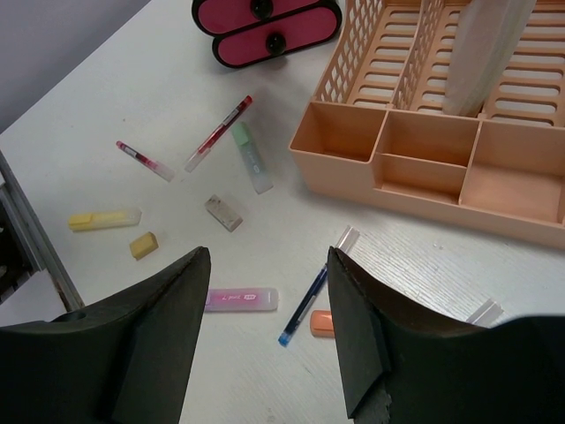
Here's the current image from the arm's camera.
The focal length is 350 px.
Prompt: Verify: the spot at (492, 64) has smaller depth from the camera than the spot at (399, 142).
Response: Yes

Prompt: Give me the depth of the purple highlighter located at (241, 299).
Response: 370 millimetres

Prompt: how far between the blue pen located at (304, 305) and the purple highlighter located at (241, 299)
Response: 68 millimetres

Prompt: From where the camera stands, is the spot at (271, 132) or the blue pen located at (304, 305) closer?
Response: The blue pen located at (304, 305)

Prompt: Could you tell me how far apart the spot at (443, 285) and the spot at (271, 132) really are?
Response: 289 millimetres

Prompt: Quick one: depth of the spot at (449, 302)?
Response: 320 millimetres

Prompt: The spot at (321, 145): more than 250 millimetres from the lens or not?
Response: Yes

